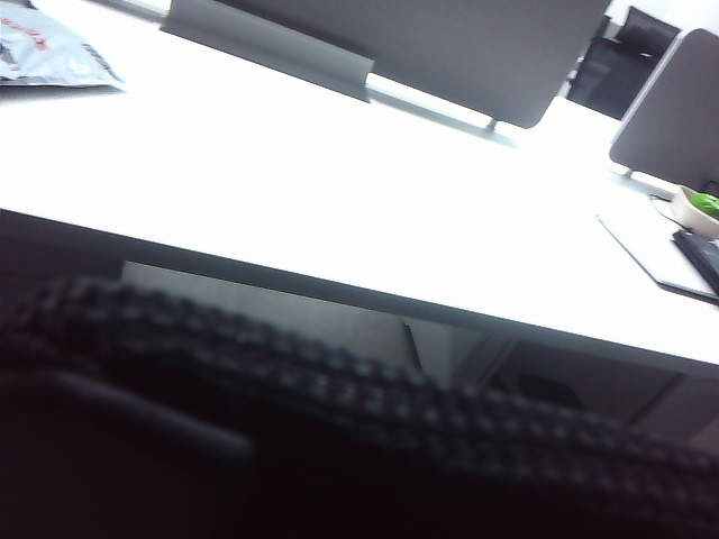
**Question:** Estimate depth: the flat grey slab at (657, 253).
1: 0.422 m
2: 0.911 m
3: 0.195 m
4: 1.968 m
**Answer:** 2

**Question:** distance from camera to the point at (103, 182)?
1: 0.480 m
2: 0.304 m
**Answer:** 1

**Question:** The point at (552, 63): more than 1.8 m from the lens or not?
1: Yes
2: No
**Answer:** 2

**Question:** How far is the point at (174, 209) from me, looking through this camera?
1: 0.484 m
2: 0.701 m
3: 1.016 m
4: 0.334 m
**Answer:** 1

